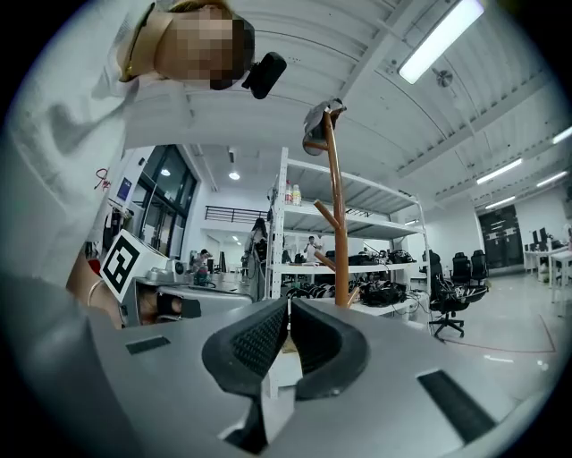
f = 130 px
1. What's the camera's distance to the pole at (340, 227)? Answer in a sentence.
It's about 0.32m away.
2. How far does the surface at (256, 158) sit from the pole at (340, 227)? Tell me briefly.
Estimated: 5.29m.
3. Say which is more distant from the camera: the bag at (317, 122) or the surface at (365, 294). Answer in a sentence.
That's the surface at (365, 294).
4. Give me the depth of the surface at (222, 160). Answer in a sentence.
That's 4.74m.
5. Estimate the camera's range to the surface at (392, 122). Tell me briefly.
Roughly 1.31m from the viewpoint.
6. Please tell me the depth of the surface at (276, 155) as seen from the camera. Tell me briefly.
Depth: 4.51m.
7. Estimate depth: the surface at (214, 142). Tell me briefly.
Depth: 1.62m.
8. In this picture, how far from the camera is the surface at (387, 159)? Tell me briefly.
Estimated at 2.03m.
